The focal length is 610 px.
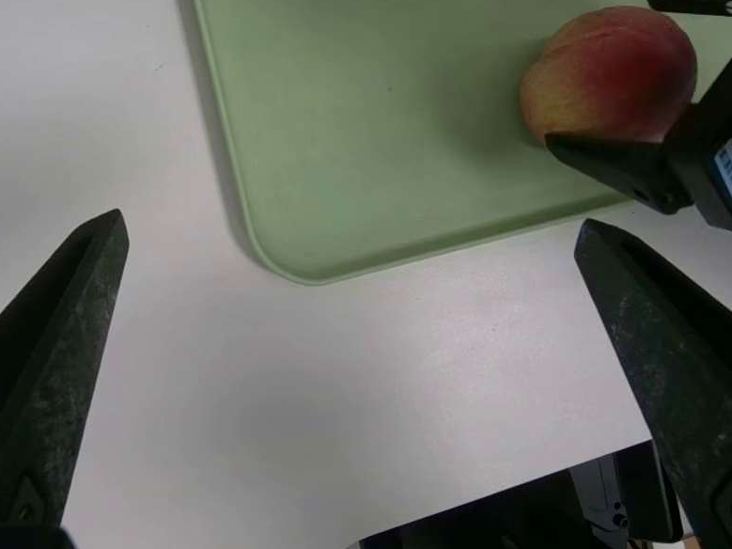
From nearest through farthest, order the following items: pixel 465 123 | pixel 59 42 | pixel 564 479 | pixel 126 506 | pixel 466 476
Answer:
pixel 59 42, pixel 126 506, pixel 465 123, pixel 466 476, pixel 564 479

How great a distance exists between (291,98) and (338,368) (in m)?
0.14

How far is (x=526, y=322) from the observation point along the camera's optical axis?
1.142 ft

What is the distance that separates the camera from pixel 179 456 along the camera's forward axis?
0.975ft

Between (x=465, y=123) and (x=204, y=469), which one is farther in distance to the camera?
(x=465, y=123)

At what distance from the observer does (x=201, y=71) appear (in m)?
0.28

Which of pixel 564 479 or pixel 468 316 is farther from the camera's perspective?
pixel 564 479

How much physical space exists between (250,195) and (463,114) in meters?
0.12

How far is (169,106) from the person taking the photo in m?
0.28

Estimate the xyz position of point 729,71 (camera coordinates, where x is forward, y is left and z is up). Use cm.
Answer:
(22.2, -12.6, 7.1)

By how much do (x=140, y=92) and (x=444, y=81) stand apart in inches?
6.07

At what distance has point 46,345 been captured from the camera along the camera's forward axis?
82 millimetres

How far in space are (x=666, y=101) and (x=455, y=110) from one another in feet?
0.32

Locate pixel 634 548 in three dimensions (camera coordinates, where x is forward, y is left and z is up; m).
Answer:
(0.541, -0.224, -0.231)

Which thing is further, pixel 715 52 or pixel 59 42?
pixel 715 52

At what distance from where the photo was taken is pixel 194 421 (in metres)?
0.30

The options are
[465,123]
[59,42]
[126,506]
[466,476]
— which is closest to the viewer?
[59,42]

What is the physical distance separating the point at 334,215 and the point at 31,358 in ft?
0.76

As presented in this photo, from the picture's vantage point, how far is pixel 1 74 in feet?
0.84

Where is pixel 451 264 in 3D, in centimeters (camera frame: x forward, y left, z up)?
(33.1, -4.5, 0.5)

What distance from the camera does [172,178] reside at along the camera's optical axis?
0.931 ft

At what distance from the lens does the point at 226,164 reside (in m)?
0.29

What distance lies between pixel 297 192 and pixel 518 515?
29.5cm
